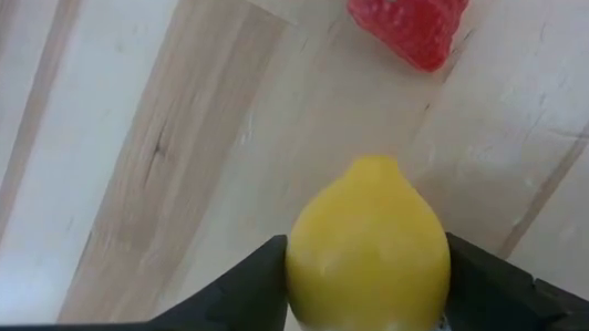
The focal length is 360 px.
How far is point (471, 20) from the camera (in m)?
0.103
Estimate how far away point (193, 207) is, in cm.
12.9
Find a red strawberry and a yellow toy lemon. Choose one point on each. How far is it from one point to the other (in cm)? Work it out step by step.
Red strawberry: pixel (413, 22), depth ≈ 8.9 cm
Yellow toy lemon: pixel (367, 260), depth ≈ 7.9 cm
Gap in the image plane ≈ 5.8 cm
Depth gap = 8.9 − 7.9 = 1.0 cm
Straight-line distance = √(gap in the image plane² + depth gap²) = √(5.8² + 1.0²) = 5.9 cm
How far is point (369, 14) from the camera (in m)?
0.091
